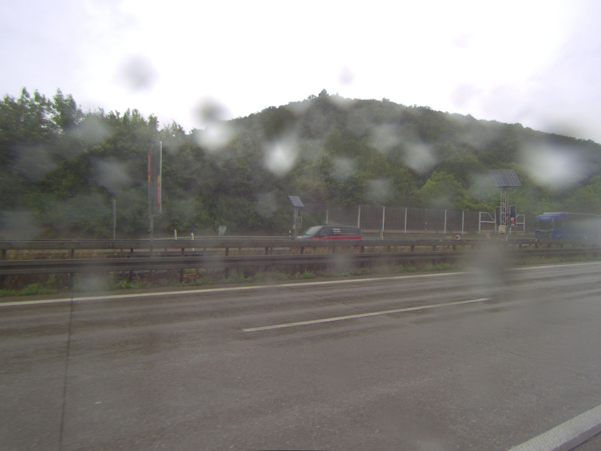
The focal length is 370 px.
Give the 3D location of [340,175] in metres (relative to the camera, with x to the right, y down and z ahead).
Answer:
(4.87, -5.87, 45.59)

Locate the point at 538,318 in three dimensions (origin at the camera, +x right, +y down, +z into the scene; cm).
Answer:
(423, 158, 668)

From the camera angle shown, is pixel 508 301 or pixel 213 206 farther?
pixel 213 206

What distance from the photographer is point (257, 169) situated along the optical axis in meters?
41.2

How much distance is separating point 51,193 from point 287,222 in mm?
22170

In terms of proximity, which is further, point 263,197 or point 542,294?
point 263,197

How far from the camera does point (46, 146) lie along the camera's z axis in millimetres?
30931

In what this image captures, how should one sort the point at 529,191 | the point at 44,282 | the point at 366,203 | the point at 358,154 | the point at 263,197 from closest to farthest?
the point at 44,282 → the point at 263,197 → the point at 366,203 → the point at 358,154 → the point at 529,191

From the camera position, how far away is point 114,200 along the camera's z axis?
31520mm

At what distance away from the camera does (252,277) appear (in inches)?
422

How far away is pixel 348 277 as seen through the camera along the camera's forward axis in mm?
12346

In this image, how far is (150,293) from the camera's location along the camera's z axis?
8.33 meters

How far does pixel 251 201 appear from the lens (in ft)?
128

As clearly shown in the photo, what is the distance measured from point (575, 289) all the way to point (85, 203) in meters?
32.9

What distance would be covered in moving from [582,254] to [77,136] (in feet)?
120

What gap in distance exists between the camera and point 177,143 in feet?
120

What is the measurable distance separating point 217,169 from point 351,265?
27335 millimetres

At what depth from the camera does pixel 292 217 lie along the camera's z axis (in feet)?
136

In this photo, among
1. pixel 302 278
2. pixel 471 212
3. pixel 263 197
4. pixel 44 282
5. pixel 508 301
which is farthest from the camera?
pixel 471 212

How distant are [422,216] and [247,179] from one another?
26322 mm

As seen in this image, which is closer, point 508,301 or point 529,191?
point 508,301

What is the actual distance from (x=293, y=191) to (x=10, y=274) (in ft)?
126

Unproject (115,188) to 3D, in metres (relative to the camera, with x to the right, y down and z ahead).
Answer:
(-16.55, -3.17, 32.61)
